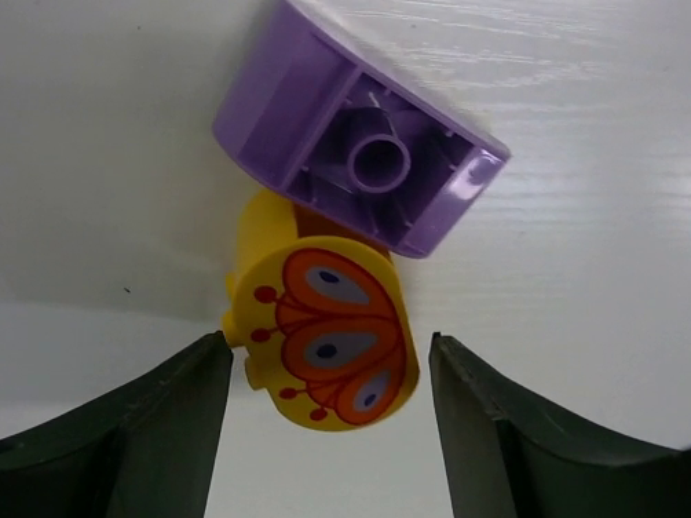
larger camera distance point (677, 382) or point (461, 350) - point (677, 382)
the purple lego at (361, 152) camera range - 4.4 in
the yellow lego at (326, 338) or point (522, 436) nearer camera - point (522, 436)
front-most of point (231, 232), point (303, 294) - point (303, 294)
